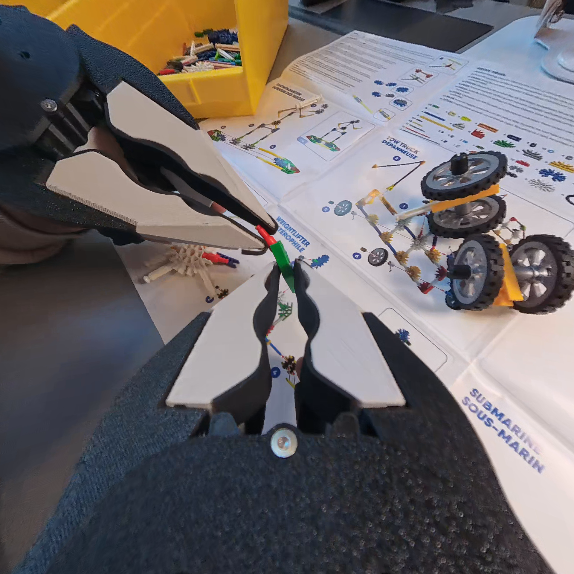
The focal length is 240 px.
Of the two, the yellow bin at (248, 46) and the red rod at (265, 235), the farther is the yellow bin.
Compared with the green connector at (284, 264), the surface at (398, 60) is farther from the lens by seventeen centimetres.
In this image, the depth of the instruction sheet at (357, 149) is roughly twenty-four centimetres.
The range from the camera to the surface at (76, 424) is sixteen centimetres.
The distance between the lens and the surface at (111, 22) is thirty-one centimetres.
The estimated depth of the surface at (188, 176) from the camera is thirteen centimetres.
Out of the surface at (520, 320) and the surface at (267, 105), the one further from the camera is the surface at (267, 105).
